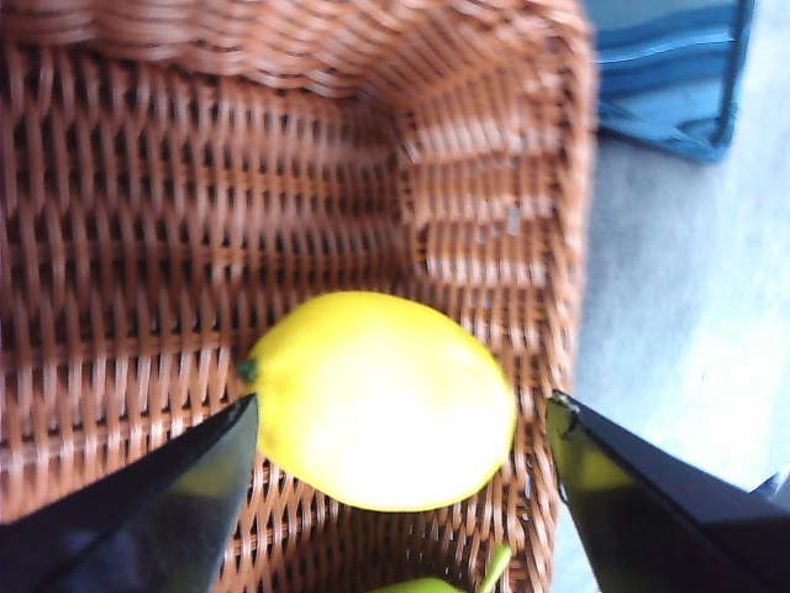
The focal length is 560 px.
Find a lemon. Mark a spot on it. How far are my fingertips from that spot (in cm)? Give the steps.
Where the fingertips would meet: at (404, 410), depth: about 13.3 cm
Lemon: at (382, 403), depth: about 13.4 cm
Forward = object depth - fingertip depth = 13.4 - 13.3 = 0.1 cm
Right of the fingertips: about -0.5 cm
Down from the fingertips: about -0.2 cm
Straight-line distance = sqrt(forward^2 + right^2 + down^2) = sqrt(0.1^2 + (-0.5)^2 + (-0.2)^2) = 0.5 cm
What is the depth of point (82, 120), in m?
0.135
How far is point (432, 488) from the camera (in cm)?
14.2
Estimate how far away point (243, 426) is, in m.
0.116
